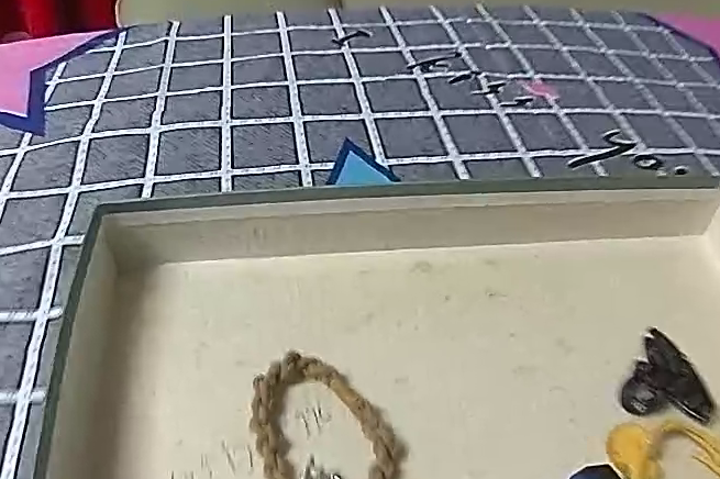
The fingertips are 85mm off the table.
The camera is 202mm above the table.
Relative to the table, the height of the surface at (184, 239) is 15mm.
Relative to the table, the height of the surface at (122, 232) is 22mm.
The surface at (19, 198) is 0mm above the table.
